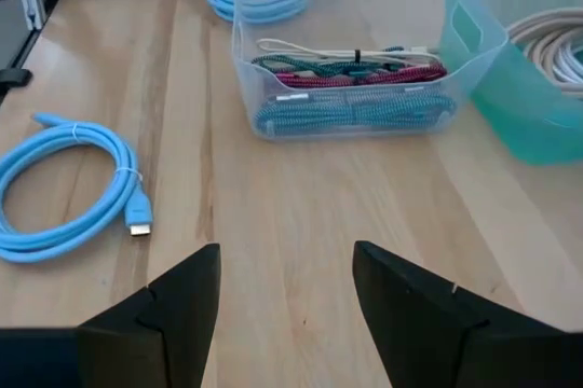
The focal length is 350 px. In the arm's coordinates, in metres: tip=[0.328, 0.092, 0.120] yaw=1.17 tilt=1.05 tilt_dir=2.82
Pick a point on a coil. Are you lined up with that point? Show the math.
Coil: at (57, 199)
Spot straight below the gripper: (298, 361)
Error right in the picture ≈ -0.191 m
Error up in the picture ≈ 0.128 m
Picture right, in the arm's axes = (cos(yaw), sin(yaw)) = (cos(1.17), sin(1.17)) = (0.390, 0.921)
Picture up, in the arm's axes = (-sin(yaw), cos(yaw)) = (-0.921, 0.390)
Move = error right × picture right + error up × picture up = -0.191 × (0.390, 0.921) + 0.128 × (-0.921, 0.390) = (-0.192, -0.126) m
Target = tip + move = (0.328, 0.092) + (-0.192, -0.126) = (0.136, -0.034) m
Distance to move = √((-0.192)² + (-0.126)²) = 0.230 m
Lined up (within 0.02 m)? 0.230 ≥ 0.02, so no
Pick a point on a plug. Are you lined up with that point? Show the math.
Plug: at (139, 225)
Spot straight below the gripper: (298, 361)
Error right in the picture ≈ -0.110 m
Error up in the picture ≈ 0.093 m
Picture right, in the arm's axes = (cos(yaw), sin(yaw)) = (cos(1.17), sin(1.17)) = (0.390, 0.921)
Picture up, in the arm's axes = (-sin(yaw), cos(yaw)) = (-0.921, 0.390)
Move = error right × picture right + error up × picture up = -0.110 × (0.390, 0.921) + 0.093 × (-0.921, 0.390) = (-0.129, -0.065) m
Target = tip + move = (0.328, 0.092) + (-0.129, -0.065) = (0.199, 0.027) m
Distance to move = √((-0.129)² + (-0.065)²) = 0.144 m
Lined up (within 0.02 m)? 0.144 ≥ 0.02, so no
